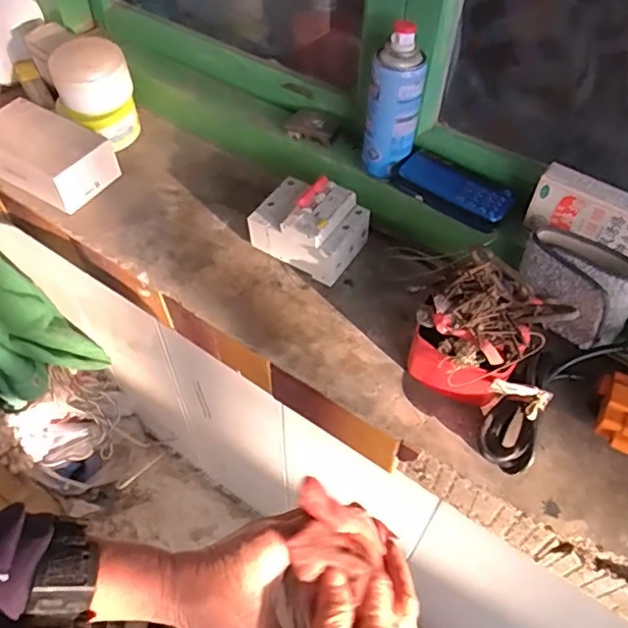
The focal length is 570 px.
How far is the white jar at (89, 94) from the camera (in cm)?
74.5
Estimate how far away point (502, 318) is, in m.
0.458
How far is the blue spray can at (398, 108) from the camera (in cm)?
57.6
